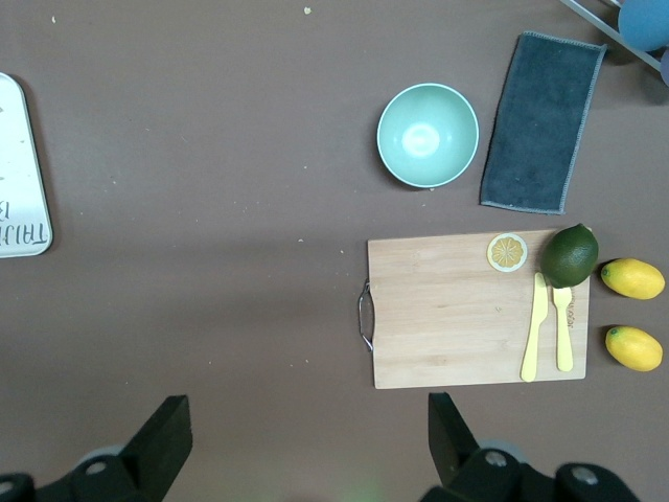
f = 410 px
[request] I'd like to know the width of the lemon slice @ (507, 250). Measure in centimeters.
[reply] My estimate is 5.9cm.
[request] I'd like to know the width of the green bowl @ (429, 124). Measure in centimeters.
[reply] My estimate is 13.4cm.
[request] What distance is there between the green bowl @ (429, 124) and the cutting board @ (452, 316)? Measure in centimeters.
[reply] Roughly 28.5cm in a straight line.
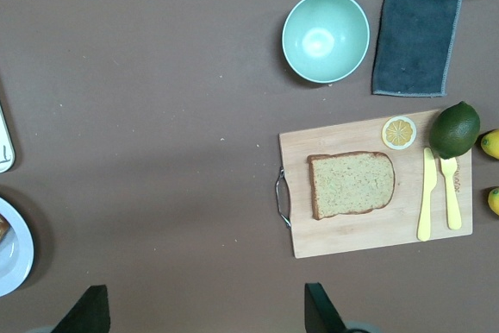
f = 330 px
[request] What distance is there between the plate @ (6, 267) and the lemon slice @ (398, 129)? Measure in centimeters.
[reply] Roughly 76.8cm in a straight line.
